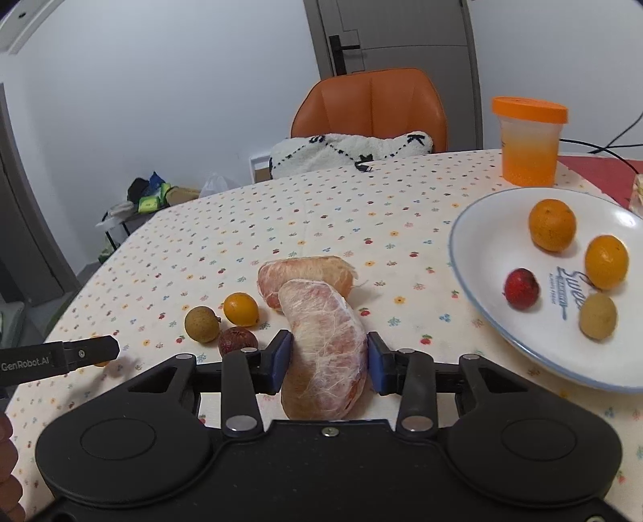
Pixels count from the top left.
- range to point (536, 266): 19cm
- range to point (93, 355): 12cm
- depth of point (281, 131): 153cm
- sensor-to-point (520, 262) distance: 19cm
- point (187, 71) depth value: 129cm
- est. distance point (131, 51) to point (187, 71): 46cm
